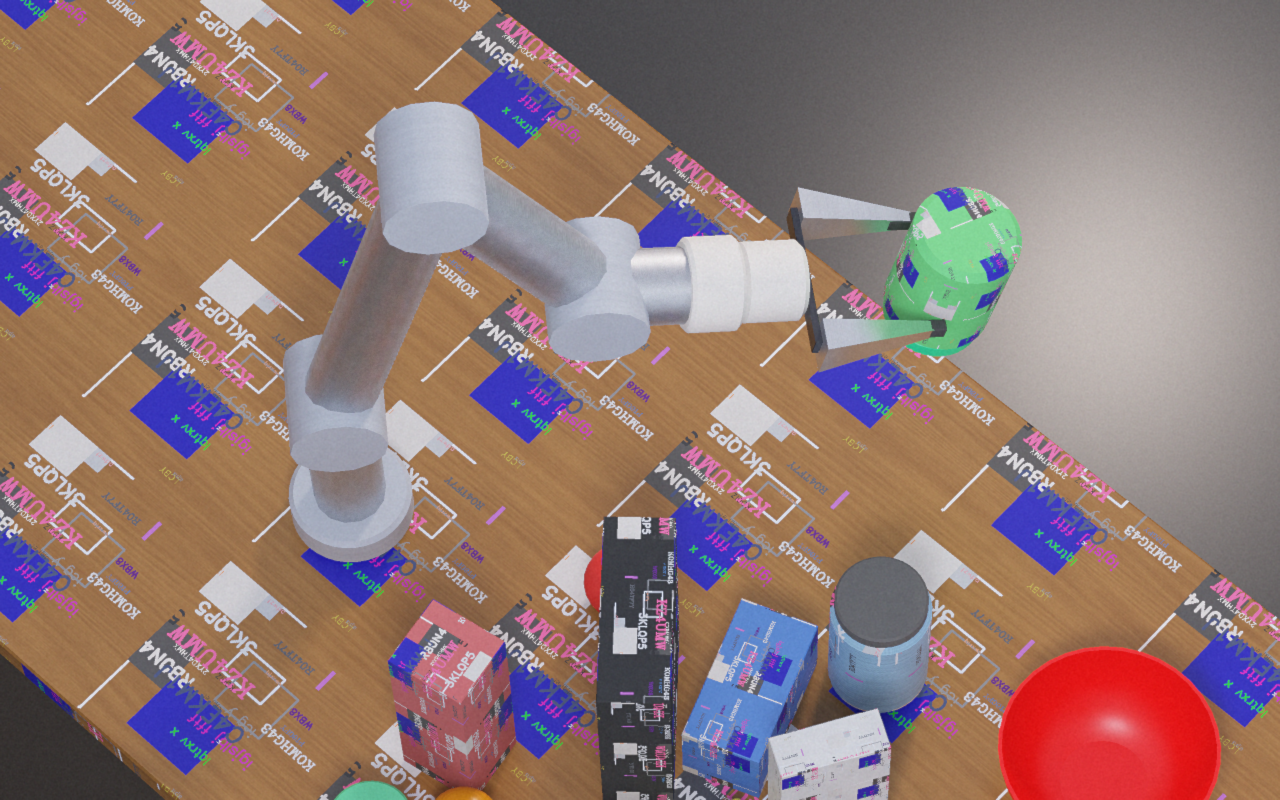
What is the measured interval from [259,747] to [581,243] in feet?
1.823

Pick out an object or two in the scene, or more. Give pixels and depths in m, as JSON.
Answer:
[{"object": "box", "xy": [749, 697], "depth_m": 3.859}]

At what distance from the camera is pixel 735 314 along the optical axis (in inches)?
145.84

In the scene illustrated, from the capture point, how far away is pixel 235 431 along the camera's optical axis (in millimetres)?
4062

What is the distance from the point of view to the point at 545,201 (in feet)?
13.641

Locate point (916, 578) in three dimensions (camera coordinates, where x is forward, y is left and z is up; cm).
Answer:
(383.2, -22.0, -14.2)

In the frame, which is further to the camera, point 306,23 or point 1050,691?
point 306,23

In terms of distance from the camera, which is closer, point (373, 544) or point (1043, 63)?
point (373, 544)

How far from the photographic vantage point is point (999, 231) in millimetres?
3720

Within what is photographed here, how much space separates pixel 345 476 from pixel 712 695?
34.8 centimetres

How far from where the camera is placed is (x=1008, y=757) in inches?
152.06

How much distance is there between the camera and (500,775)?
391.3 cm

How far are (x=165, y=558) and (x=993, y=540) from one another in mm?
689

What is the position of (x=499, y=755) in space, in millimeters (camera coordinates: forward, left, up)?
(3900, 114, -288)

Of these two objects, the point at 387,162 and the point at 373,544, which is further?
the point at 373,544

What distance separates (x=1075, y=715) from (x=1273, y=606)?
2.693 ft

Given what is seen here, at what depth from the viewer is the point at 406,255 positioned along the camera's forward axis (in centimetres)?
359.5

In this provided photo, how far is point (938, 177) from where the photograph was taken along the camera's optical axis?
491.4 centimetres
